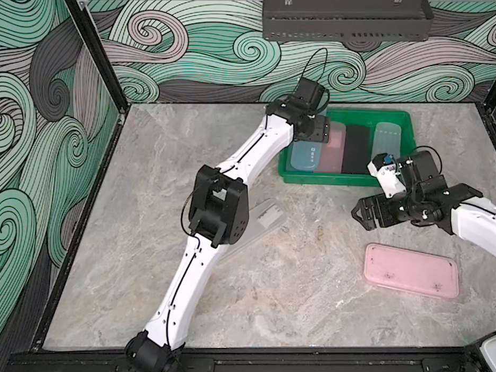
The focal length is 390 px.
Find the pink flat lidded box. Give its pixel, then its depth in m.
(433, 275), 0.855 m
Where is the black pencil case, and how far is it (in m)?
(356, 148), 1.106 m
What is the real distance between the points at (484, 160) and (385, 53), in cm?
41.5
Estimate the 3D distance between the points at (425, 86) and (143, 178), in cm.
89.6
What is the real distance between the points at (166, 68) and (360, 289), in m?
0.823
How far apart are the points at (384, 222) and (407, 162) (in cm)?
14.8
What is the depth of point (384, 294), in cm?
86.0
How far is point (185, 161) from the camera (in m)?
1.101
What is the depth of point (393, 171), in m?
0.799
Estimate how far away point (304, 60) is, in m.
1.163
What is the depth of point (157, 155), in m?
1.111
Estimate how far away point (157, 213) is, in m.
0.988
